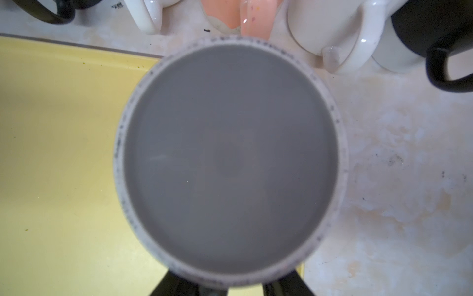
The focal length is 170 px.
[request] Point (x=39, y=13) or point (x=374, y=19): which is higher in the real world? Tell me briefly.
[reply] It's point (x=374, y=19).
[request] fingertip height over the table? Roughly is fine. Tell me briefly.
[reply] I'd estimate 3 in.
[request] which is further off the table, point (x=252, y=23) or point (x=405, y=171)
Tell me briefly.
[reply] It's point (x=252, y=23).
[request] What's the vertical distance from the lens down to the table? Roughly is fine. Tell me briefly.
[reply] The camera is at 7 in.
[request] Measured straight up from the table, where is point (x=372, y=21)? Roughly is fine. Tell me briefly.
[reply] It's 3 in up.
